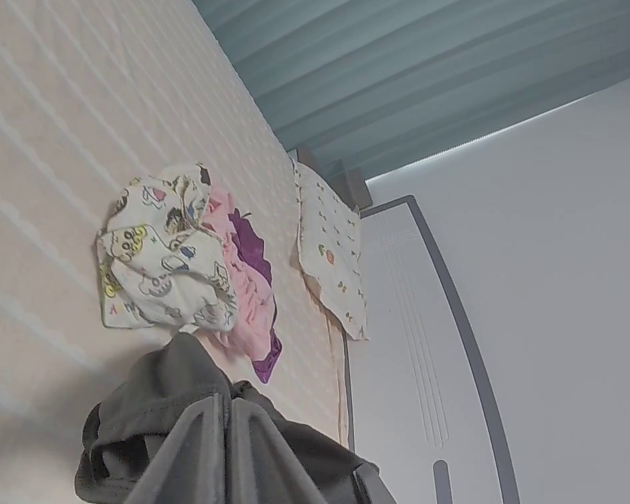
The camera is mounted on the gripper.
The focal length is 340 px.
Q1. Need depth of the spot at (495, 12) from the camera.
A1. 1.42 meters

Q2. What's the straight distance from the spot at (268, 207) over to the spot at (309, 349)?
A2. 0.42 meters

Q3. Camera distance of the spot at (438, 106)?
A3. 1.75 meters

